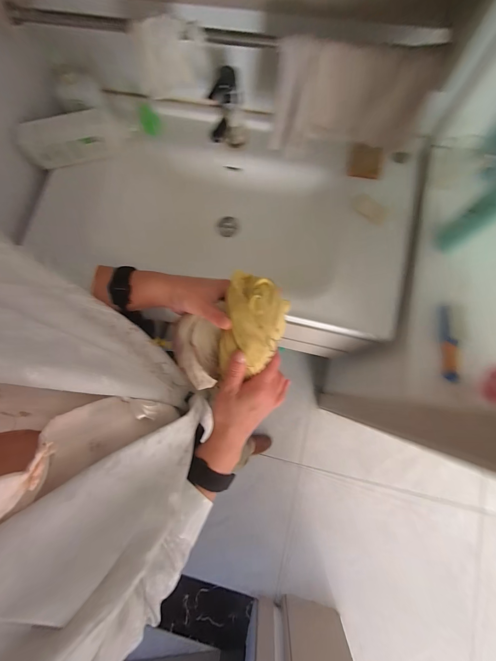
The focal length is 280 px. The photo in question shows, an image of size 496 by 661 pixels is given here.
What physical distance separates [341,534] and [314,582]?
22.0 cm

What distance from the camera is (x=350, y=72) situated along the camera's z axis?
17.28 inches

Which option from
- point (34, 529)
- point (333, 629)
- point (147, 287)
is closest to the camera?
point (34, 529)

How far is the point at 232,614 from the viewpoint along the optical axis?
120.4 cm

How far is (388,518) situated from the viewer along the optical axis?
1256 millimetres

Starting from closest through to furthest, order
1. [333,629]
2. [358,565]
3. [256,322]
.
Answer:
1. [256,322]
2. [358,565]
3. [333,629]

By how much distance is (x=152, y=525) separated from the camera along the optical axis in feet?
0.731

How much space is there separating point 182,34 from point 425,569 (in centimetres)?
193.1

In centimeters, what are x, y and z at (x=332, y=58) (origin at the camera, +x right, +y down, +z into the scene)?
(13.1, -42.0, 43.3)

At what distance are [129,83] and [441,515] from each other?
195.1 centimetres

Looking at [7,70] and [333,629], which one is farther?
[333,629]

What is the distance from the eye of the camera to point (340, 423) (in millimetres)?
1305

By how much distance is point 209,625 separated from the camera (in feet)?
3.940

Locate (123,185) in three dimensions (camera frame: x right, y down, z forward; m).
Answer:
(-0.334, -0.390, 0.756)

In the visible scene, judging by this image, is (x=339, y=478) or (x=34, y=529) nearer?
(x=34, y=529)

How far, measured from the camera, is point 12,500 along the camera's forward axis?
0.501 feet

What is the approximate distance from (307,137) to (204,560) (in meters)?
1.623

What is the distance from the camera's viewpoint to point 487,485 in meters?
1.245

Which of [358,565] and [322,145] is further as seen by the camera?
[358,565]

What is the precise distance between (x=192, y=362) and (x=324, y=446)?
3.497ft

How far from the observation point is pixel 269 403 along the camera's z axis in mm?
373

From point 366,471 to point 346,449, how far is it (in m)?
0.129

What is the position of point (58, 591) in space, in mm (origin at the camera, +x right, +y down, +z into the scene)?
(-104, 144, 155)
